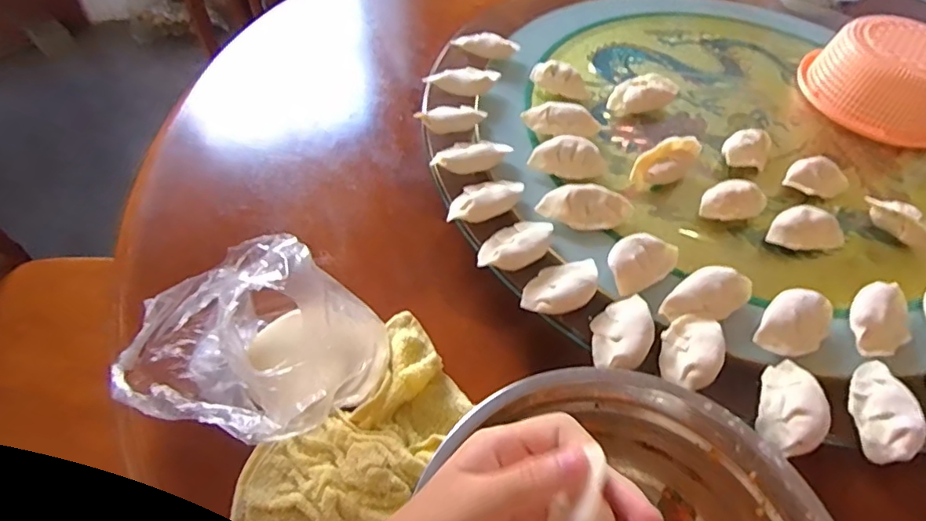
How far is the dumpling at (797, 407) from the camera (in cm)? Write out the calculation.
Endpoints: (788, 359), (788, 457)
Actual size ≈ 6.6 cm
Size in the image = 457 - 359 = 98 px
Focal length ≈ 550 px
Distance = focal length × actual size / size in the image = 550 × 6.6 / 98 = 37.0 cm
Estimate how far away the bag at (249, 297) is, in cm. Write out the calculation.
Endpoints: (113, 364), (387, 364)
Actual size ≈ 18.4 cm
Size in the image = 387 - 113 = 274 px
Distance = focal length × actual size / size in the image = 550 × 18.4 / 274 = 36.9 cm
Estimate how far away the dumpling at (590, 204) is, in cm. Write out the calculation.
Endpoints: (534, 208), (633, 208)
Actual size ≈ 8.5 cm
Size in the image = 633 - 534 = 99 px
Distance = focal length × actual size / size in the image = 550 × 8.5 / 99 = 47.2 cm
